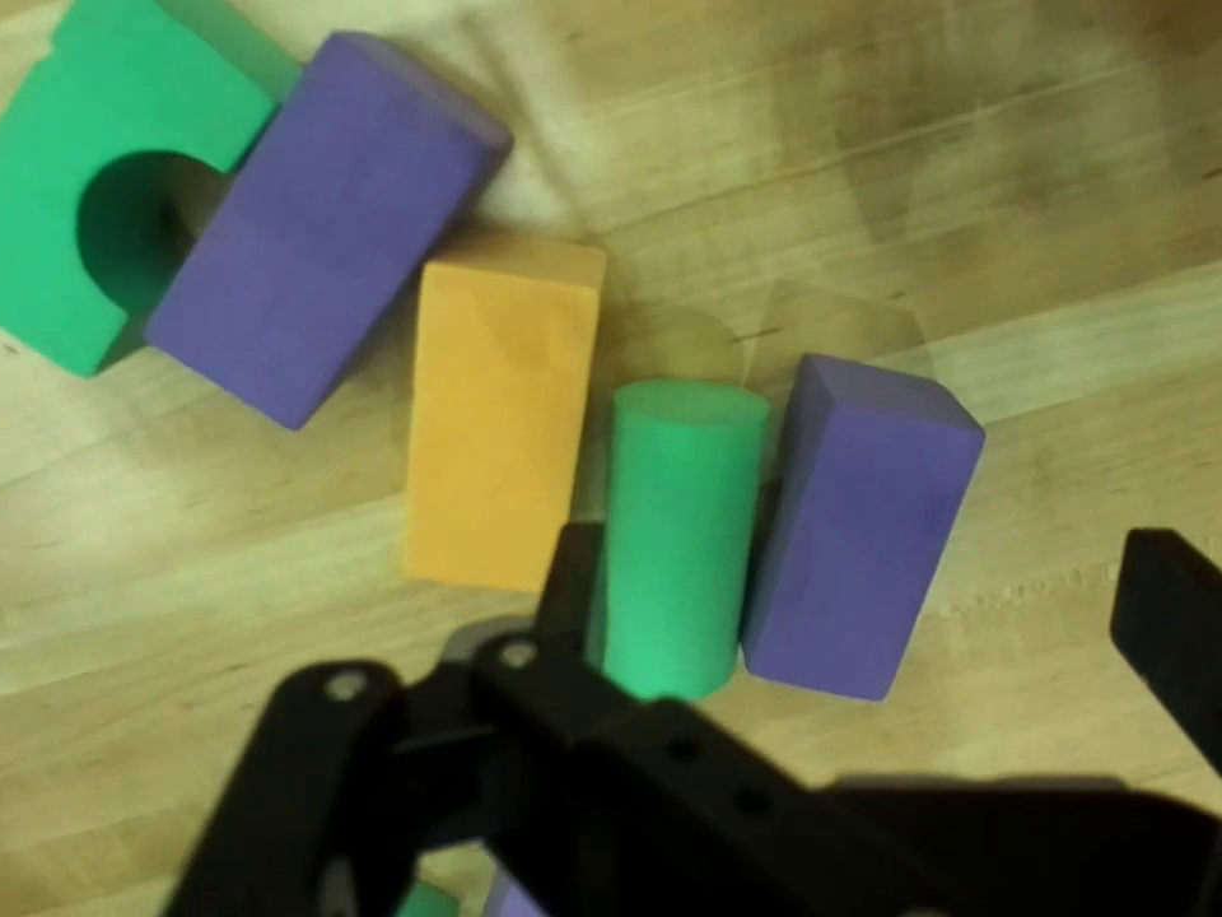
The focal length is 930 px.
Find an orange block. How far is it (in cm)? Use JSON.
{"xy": [500, 426], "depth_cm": 20.3}
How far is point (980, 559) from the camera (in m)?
0.263
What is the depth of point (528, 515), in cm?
21.0
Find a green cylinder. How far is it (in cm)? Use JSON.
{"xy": [682, 547], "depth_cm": 21.3}
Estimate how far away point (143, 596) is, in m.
0.257
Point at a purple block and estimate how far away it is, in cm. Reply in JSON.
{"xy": [863, 527], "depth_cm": 21.0}
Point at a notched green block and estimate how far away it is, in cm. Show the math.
Position in the image: (68, 139)
Edge pixels: (8, 106), (172, 202)
Span in the image = √((172 - 8)² + (202 - 106)²) = 190 px
Real span ≈ 3.9 cm
Distance from the camera = focal length · real span / span in the image = 930 · 3.9 / 190 = 19.1 cm
